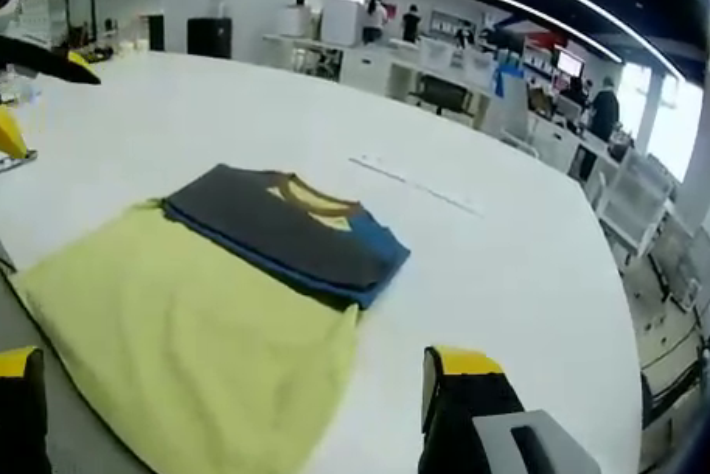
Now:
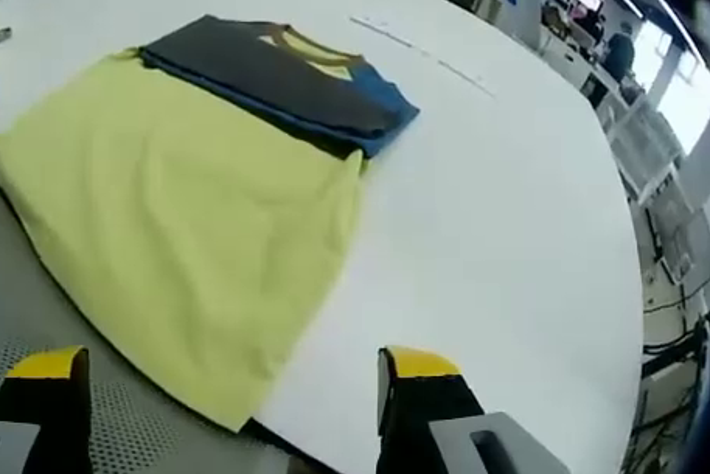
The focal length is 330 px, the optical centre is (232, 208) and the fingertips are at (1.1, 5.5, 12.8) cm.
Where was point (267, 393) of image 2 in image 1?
out of view
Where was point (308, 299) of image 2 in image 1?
[312, 431]
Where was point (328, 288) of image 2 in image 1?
[329, 421]
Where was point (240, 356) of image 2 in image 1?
out of view
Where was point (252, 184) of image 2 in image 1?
[265, 339]
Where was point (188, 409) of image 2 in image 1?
out of view
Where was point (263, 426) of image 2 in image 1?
out of view
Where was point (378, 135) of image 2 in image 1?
[372, 287]
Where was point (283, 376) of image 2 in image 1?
out of view
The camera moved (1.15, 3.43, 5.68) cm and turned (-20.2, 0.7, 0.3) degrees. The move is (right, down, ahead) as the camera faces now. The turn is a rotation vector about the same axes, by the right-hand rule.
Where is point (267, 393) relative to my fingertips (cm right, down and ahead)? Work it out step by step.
Same point in image 1: out of view, so can't triangulate
Depth ≈ 17.4 cm
Right of the camera ≈ 2.1 cm
Down from the camera ≈ 11.1 cm
Offset = (right, down, depth) - fingertips = (2.1, 11.1, 17.4) - (1.1, 5.5, 12.8) = (1.0, 5.6, 4.6) cm
Between the fingers? no
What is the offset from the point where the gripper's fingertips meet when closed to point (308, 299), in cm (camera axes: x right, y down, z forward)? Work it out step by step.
Same point in image 1: (312, 431)
Lens distortion: too large to triangulate
Depth ≈ 20.8 cm
Right of the camera ≈ 5.0 cm
Down from the camera ≈ 6.0 cm
Offset = (right, down, depth) - fingertips = (5.0, 6.0, 20.8) - (1.1, 5.5, 12.8) = (3.9, 0.5, 8.0) cm
Between the fingers? no
